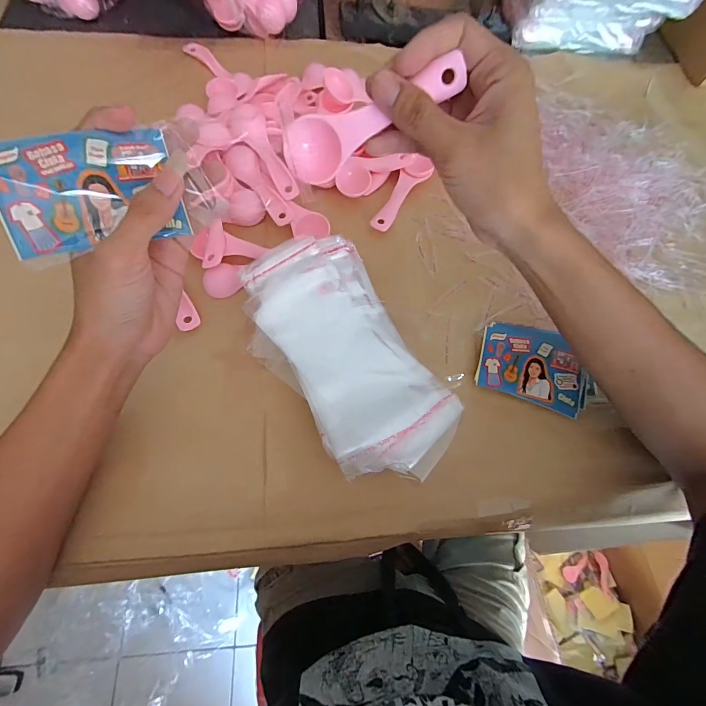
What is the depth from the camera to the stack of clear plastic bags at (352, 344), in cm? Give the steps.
Edges: (267, 253), (425, 479)
True size across the view ≈ 23.4 cm
Apparent size = √((425 − 267)² + (479 − 253)²) = 276 px
Focal length ≈ 340 px
Depth = focal length × true size ÷ apparent size = 340 × 23.4 ÷ 276 = 28.8 cm
